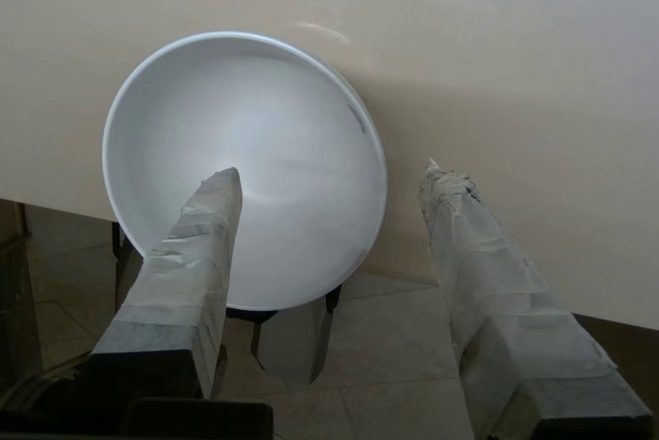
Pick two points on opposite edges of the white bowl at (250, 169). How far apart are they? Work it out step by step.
Real size: about 11.2 cm
Endpoints: (119, 91), (373, 242)
Size in pixels = sqrt((373 - 119)^2 + (242 - 91)^2) = 295 px
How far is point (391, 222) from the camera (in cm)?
23.4
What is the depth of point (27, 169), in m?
0.26
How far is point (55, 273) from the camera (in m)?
1.43
